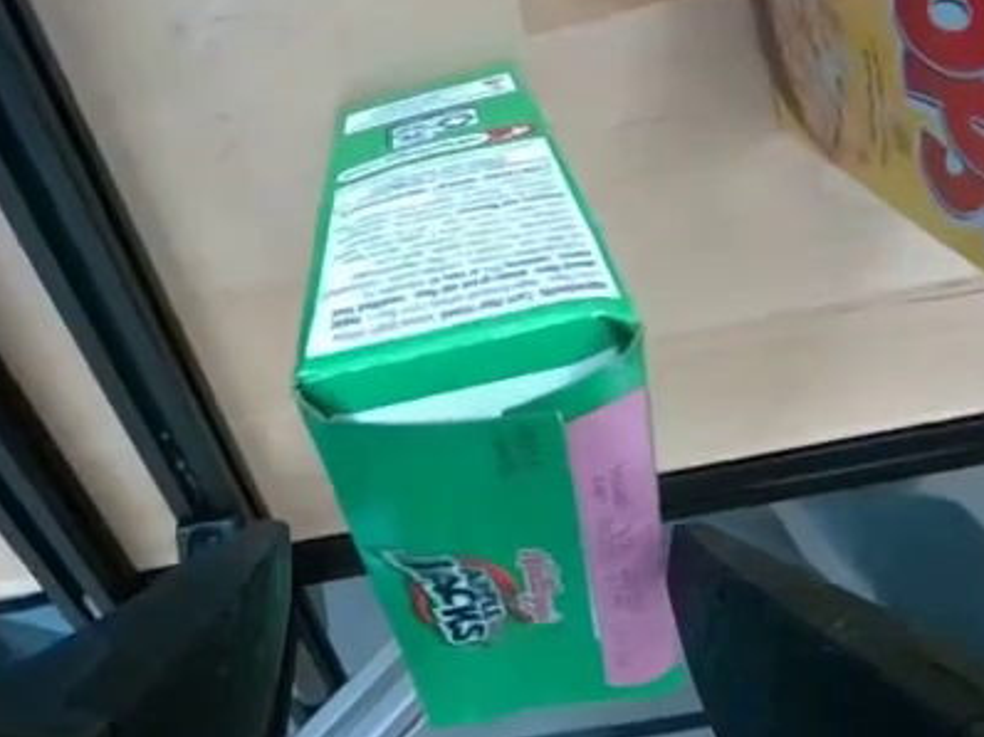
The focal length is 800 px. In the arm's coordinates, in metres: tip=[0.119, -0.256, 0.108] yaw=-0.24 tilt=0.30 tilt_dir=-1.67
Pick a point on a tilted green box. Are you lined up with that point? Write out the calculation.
Tilted green box: at (475, 416)
Spot straight below the gripper: (492, 562)
Gap right in the picture ~ -0.003 m
Gap up in the picture ~ 0.025 m
Picture right, in the arm's axes = (cos(yaw), sin(yaw)) = (cos(-0.24), sin(-0.24)) = (0.971, -0.238)
Picture up, in the arm's axes = (-sin(yaw), cos(yaw)) = (0.238, 0.971)
Move = gap right * picture right + gap up * picture up = -0.003 * (0.971, -0.238) + 0.025 * (0.238, 0.971) = (0.003, 0.025) m
New position = tip + move = (0.119, -0.256) + (0.003, 0.025) = (0.122, -0.231) m
Length of the move = sqrt(0.003**2 + 0.025**2) = 0.025 m
Lined up (within 0.02 m)? 0.025 >= 0.02, so no
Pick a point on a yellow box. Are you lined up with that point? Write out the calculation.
Yellow box: at (958, 119)
Spot straight below the gripper: (492, 562)
Gap right in the picture ~ 0.076 m
Gap up in the picture ~ 0.043 m
Picture right, in the arm's axes = (cos(yaw), sin(yaw)) = (cos(-0.24), sin(-0.24)) = (0.971, -0.238)
Picture up, in the arm's axes = (-sin(yaw), cos(yaw)) = (0.238, 0.971)
Move = gap right * picture right + gap up * picture up = 0.076 * (0.971, -0.238) + 0.043 * (0.238, 0.971) = (0.084, 0.024) m
New position = tip + move = (0.119, -0.256) + (0.084, 0.024) = (0.203, -0.232) m
Length of the move = sqrt(0.084**2 + 0.024**2) = 0.087 m
Lined up (within 0.02 m)? 0.087 >= 0.02, so no
